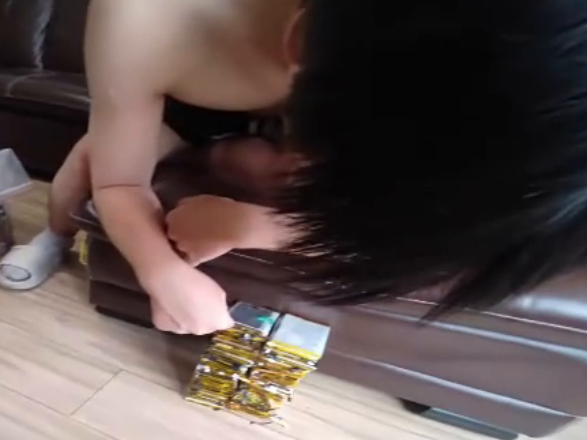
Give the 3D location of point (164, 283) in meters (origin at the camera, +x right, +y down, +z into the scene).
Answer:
(-0.124, 0.078, 0.433)

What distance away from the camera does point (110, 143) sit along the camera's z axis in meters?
0.506

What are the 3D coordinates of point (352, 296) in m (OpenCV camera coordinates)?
(0.042, 0.070, 0.328)

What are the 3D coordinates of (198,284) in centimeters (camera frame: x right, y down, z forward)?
(-9.0, 8.2, 44.6)

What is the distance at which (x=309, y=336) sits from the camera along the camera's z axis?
578 millimetres

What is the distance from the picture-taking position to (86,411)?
505 mm

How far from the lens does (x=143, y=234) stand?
0.480 m

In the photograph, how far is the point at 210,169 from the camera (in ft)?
2.376

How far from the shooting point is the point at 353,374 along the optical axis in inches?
28.78

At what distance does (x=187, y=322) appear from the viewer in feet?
1.436

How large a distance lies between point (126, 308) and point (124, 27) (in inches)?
20.19

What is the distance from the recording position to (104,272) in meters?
0.662

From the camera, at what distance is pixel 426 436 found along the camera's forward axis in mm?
676
